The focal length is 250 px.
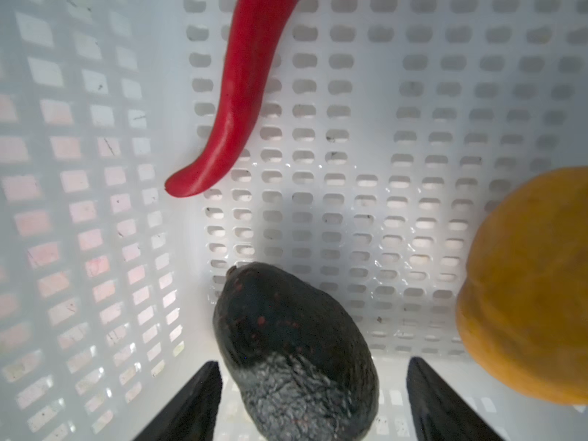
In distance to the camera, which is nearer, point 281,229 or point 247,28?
point 247,28

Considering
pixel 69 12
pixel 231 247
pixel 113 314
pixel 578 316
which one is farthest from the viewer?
pixel 231 247

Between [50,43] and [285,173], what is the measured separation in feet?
0.294

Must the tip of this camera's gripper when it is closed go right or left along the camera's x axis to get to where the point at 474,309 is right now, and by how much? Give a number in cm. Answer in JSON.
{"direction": "right", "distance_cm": 6.9}

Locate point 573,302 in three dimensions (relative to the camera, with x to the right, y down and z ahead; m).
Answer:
(0.085, 0.023, 0.069)

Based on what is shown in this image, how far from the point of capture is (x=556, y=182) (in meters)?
0.081

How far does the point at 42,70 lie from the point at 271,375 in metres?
0.123

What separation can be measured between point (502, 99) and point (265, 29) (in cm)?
10.4

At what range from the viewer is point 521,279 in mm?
78

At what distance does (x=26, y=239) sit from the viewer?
84 millimetres

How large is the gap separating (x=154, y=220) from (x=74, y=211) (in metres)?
0.033

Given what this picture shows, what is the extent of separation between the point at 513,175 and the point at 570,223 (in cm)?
5.1

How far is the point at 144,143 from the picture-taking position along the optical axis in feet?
0.393

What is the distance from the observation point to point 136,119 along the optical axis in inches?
4.54

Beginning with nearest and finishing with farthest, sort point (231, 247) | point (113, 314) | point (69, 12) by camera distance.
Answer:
point (69, 12) → point (113, 314) → point (231, 247)

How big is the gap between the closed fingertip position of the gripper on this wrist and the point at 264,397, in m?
0.023

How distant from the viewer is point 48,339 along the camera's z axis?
9.1 cm

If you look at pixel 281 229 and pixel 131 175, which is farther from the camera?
pixel 281 229

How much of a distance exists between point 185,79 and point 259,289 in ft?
0.329

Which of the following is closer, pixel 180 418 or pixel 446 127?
pixel 180 418

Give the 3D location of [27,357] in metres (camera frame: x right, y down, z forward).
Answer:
(-0.087, 0.042, 0.086)

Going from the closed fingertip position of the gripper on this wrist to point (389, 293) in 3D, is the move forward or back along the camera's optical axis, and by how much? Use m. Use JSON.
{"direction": "forward", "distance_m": 0.048}

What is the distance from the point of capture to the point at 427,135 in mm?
114

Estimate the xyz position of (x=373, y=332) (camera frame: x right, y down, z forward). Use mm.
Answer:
(50, 65, 149)

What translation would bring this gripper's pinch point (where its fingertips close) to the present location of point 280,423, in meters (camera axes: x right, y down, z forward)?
(-0.011, 0.023, 0.006)

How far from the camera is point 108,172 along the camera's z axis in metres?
0.106

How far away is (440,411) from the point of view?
0.073 metres
